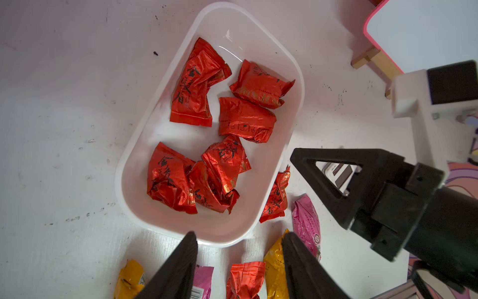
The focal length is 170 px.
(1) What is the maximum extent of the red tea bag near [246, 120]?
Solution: 7.8 centimeters
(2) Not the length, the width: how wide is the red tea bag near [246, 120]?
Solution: 4.8 centimeters
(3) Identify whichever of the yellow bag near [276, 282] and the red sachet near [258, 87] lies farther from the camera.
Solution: the yellow bag
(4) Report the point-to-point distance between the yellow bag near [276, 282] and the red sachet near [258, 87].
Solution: 28.0 centimeters
